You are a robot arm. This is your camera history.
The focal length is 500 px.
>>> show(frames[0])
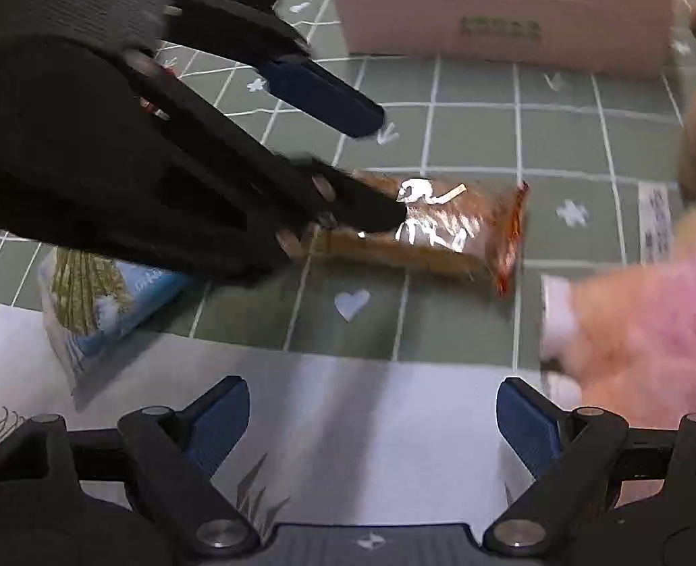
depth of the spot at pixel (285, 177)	4.8 inches.
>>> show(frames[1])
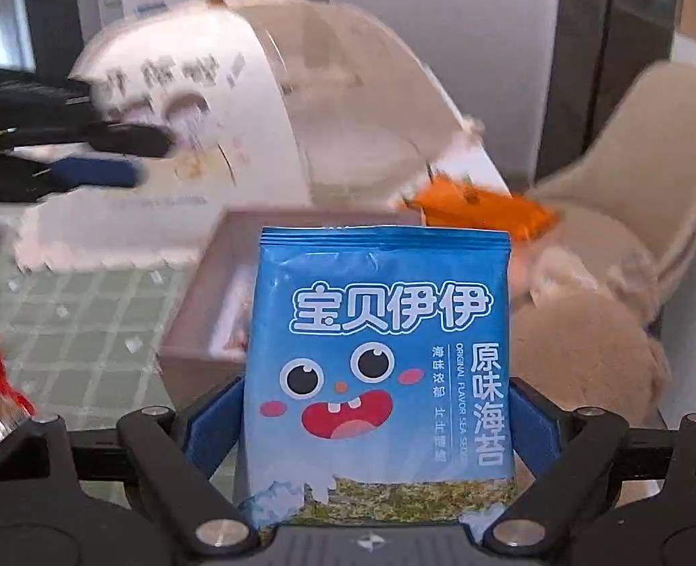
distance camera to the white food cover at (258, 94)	20.6 inches.
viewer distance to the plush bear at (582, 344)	11.6 inches.
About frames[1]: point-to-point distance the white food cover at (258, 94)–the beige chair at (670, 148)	38.4 inches.
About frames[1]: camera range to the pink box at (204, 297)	17.2 inches.
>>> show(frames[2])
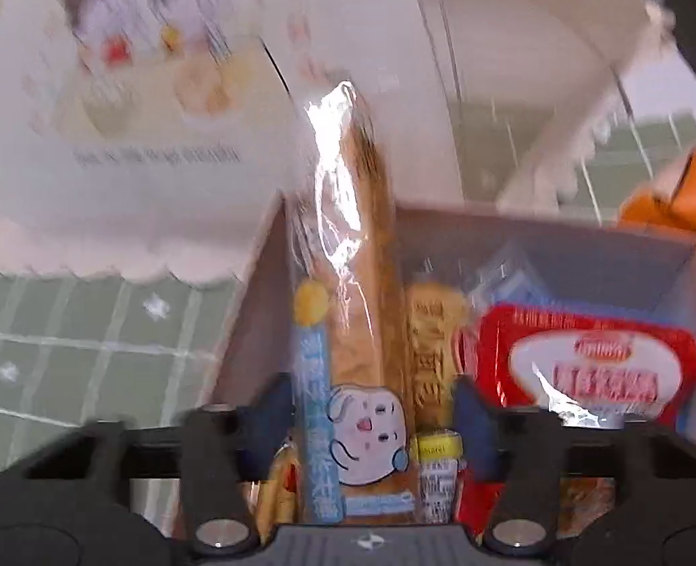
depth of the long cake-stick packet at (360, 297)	5.5 inches.
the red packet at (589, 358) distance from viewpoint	7.2 inches.
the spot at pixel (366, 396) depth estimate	5.1 inches.
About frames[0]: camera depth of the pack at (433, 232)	7.9 inches.
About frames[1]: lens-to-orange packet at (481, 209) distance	17.6 inches.
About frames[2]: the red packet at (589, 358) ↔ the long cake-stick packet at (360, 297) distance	4.1 inches.
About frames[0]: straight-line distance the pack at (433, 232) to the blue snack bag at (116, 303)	6.0 inches.
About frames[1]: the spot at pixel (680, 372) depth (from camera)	45.0 inches.
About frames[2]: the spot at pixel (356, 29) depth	9.0 inches.
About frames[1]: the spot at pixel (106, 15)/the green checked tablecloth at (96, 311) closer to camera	The green checked tablecloth at (96, 311).
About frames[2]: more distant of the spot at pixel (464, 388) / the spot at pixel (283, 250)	The spot at pixel (283, 250).
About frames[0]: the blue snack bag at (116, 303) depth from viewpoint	8.9 inches.
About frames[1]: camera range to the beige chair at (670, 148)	38.5 inches.
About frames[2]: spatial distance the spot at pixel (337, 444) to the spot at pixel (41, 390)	8.6 inches.
